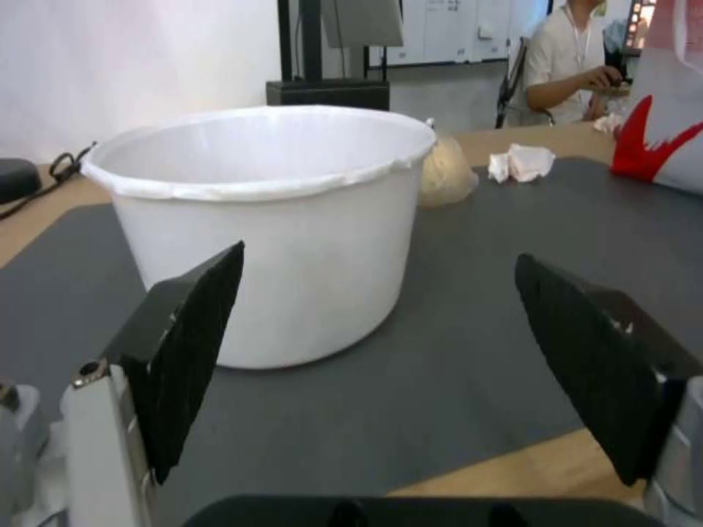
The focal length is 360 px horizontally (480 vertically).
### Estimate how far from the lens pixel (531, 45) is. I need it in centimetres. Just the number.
192.3

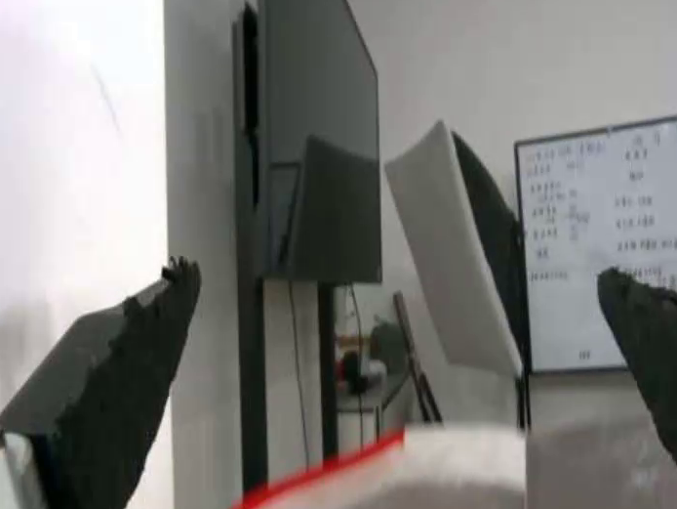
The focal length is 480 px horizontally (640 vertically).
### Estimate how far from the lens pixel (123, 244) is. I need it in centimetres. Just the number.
87.5

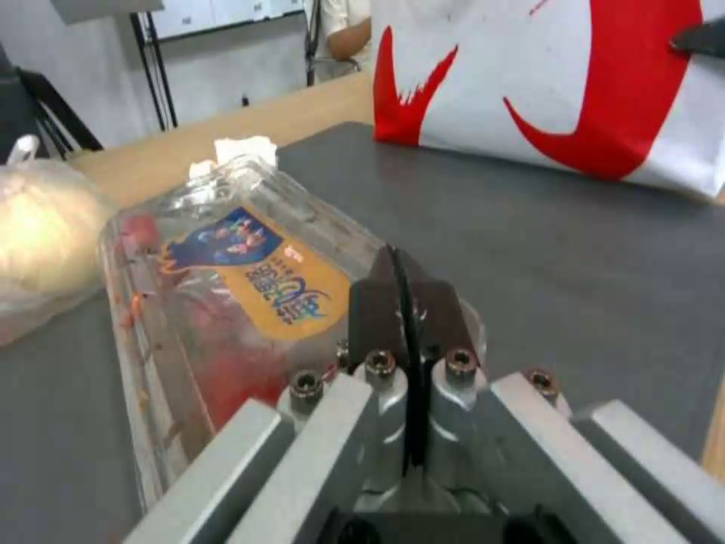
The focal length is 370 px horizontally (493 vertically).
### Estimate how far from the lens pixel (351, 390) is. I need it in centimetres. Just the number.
8.4

